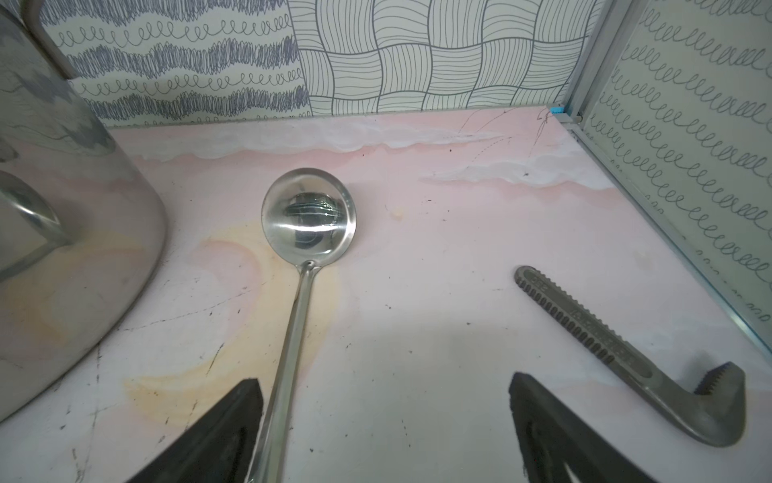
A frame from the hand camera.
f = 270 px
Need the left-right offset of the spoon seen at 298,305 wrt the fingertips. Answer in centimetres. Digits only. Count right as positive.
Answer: -6.2
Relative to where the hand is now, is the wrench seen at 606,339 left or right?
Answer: right
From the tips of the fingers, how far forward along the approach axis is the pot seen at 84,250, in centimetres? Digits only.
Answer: 8.1
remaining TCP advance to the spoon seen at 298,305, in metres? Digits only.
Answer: 0.092
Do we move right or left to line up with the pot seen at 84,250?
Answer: left
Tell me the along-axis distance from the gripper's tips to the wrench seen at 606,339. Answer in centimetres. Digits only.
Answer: 6.1
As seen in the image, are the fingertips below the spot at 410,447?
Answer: no
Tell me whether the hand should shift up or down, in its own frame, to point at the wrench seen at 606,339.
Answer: down
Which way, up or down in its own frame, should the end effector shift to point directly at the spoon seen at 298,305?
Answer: down
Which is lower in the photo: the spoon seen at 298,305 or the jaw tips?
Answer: the jaw tips
